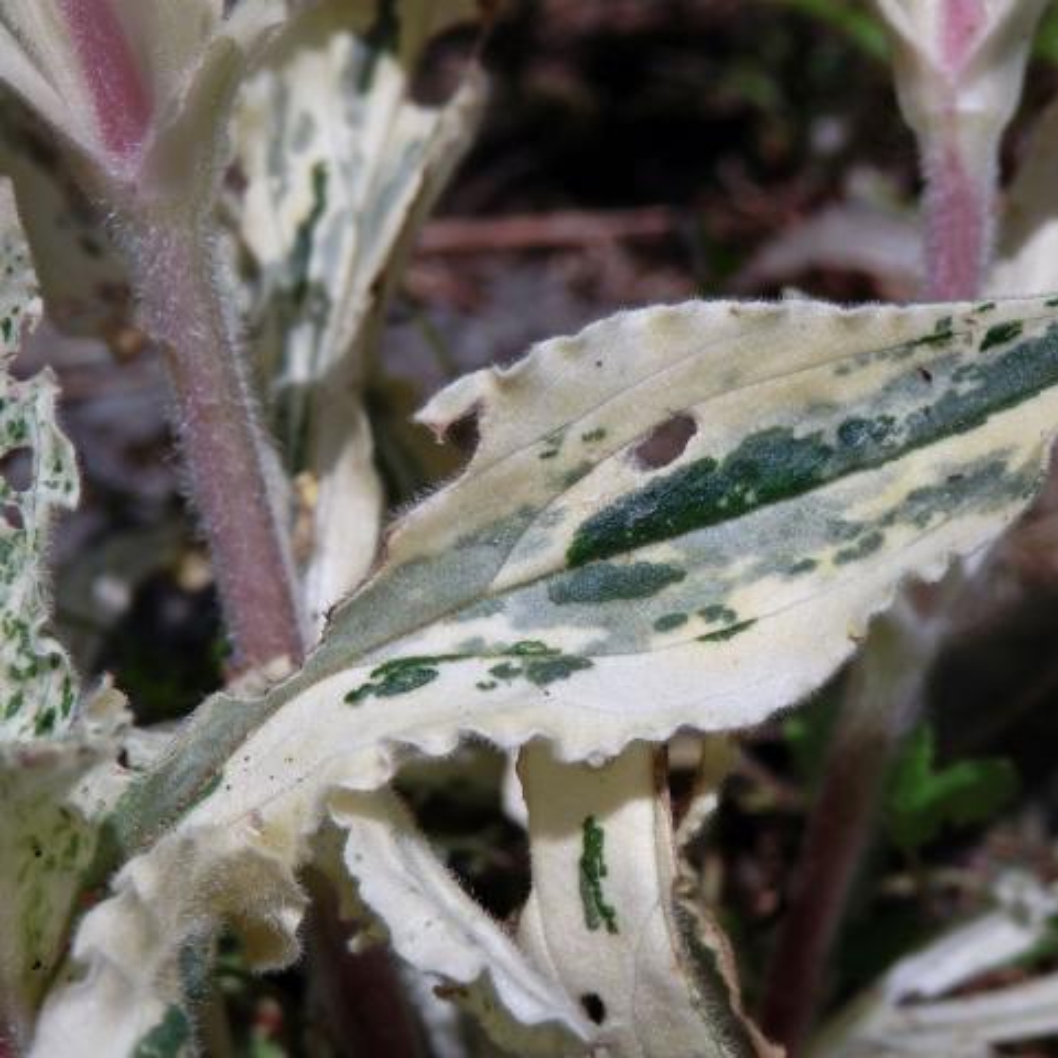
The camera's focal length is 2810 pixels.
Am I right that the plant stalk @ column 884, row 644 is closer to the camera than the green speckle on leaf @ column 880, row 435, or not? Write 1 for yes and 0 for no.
0

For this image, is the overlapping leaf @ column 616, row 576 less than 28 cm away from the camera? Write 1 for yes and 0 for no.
1

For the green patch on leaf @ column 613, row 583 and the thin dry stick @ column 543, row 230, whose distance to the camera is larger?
the thin dry stick

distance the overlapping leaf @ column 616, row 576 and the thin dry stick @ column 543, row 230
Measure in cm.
16.3 cm

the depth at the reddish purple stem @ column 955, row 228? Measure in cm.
23.5 cm

